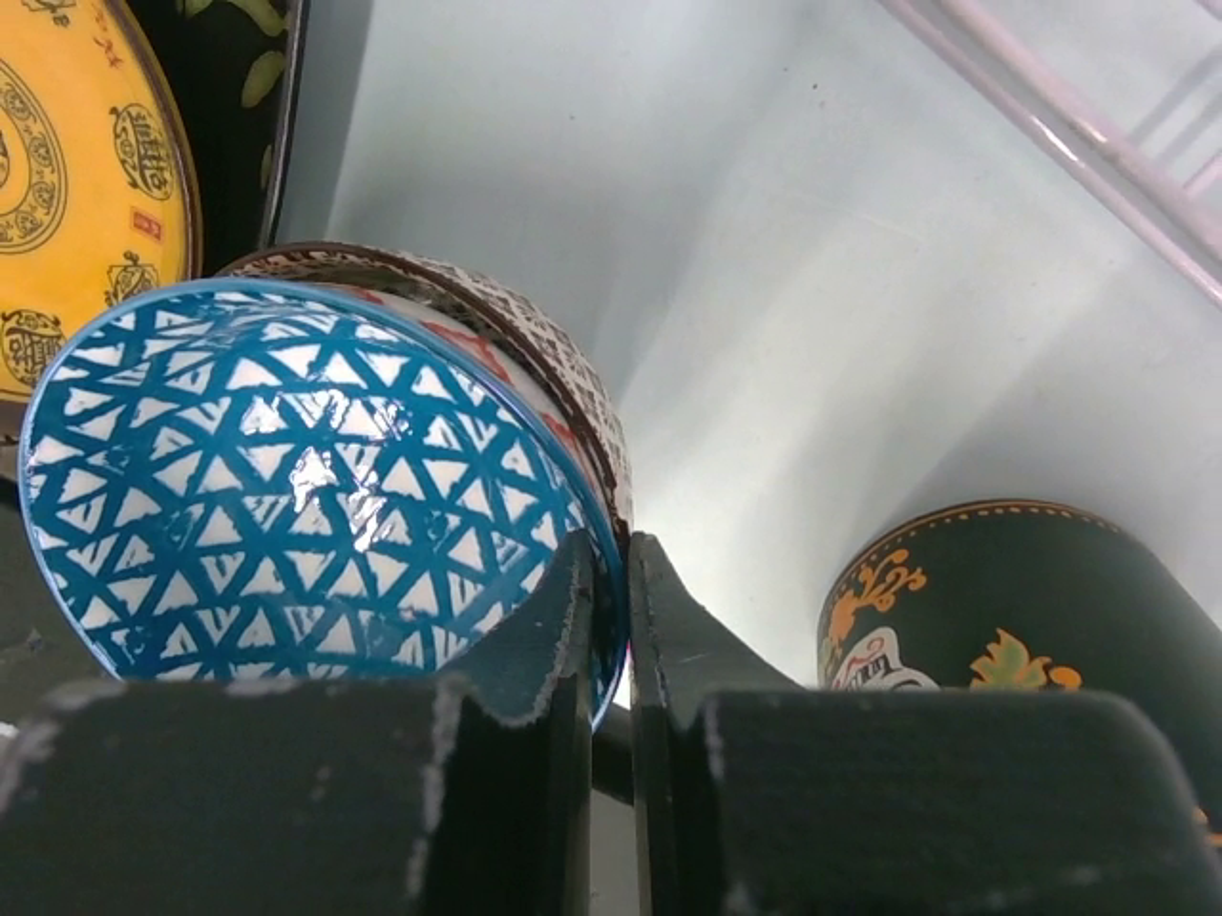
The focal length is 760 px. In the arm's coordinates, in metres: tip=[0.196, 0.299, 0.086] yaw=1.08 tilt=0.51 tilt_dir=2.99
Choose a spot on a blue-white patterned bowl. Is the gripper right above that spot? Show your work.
Blue-white patterned bowl: pixel (277, 485)
Spot straight below the gripper: (651, 419)
Offset right in the image ≈ -0.079 m
Offset up in the image ≈ -0.001 m
Image right, in the arm's axes = (cos(yaw), sin(yaw)) = (cos(1.08), sin(1.08)) = (0.471, 0.882)
Image up, in the arm's axes = (-sin(yaw), cos(yaw)) = (-0.882, 0.471)
Move = offset right · image right + offset up · image up = -0.079 · (0.471, 0.882) + (-0.001) · (-0.882, 0.471) = (-0.036, -0.070) m
Target = tip + move = (0.196, 0.299) + (-0.036, -0.070) = (0.160, 0.229) m
Distance to move = √((-0.036)² + (-0.070)²) = 0.079 m
Lined up (within 0.02 m)? 0.079 ≥ 0.02, so no
